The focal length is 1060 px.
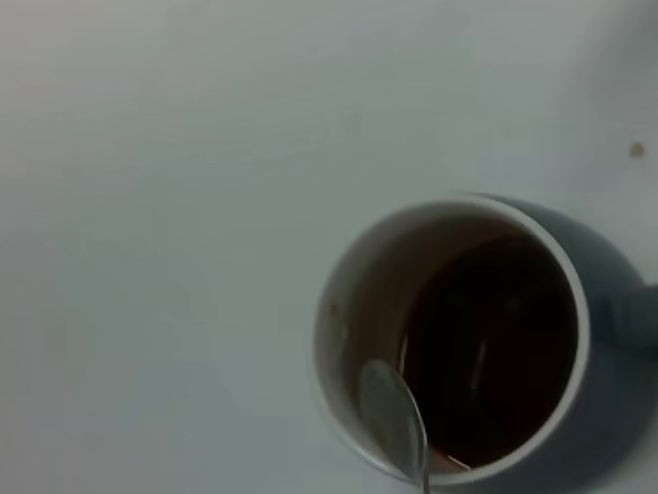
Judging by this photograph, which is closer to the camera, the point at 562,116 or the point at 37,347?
the point at 562,116

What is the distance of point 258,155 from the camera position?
1.395 feet

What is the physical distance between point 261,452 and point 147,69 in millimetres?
172

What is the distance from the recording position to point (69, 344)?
1.484 feet

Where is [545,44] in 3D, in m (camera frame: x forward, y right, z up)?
(0.380, 0.074, 0.070)

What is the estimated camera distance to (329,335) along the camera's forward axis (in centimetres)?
30.6

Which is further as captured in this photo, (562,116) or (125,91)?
(125,91)

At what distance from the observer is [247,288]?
0.42m

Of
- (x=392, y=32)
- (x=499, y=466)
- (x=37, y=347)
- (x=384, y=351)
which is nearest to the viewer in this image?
(x=499, y=466)

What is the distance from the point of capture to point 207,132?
438 millimetres

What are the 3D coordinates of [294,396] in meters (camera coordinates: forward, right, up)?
(0.401, -0.013, -0.057)

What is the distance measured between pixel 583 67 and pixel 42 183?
238mm

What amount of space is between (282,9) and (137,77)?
73 mm

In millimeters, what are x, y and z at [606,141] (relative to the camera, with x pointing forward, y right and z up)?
(365, 91, 35)

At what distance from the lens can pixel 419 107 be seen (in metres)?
0.40

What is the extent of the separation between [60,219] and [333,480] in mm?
173

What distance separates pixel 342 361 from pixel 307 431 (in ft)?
0.30

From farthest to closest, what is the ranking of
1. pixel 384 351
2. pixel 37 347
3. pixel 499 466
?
pixel 37 347, pixel 384 351, pixel 499 466

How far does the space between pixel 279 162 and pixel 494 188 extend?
88 millimetres

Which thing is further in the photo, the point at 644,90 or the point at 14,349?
the point at 14,349

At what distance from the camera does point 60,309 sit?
458 mm

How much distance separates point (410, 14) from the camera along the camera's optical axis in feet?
1.33

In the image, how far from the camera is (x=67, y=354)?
17.77 inches
